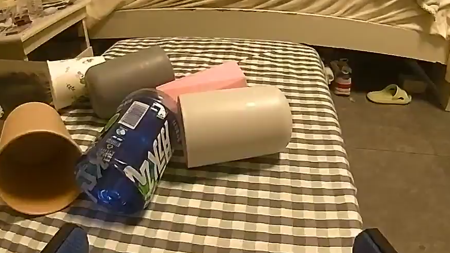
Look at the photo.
Please check if the blue plastic bottle @ (120, 170)'s width goes beyond 0.1 metres. Write 1 for yes and 0 for no.
0
depth check: the blue plastic bottle @ (120, 170) vs the pink box @ (223, 76), which is farther
Tell me briefly.
The pink box, I'd say.
Compute the depth of the brown cup @ (36, 155) in camera coordinates. Answer in a sentence.
Its depth is about 0.304 metres.
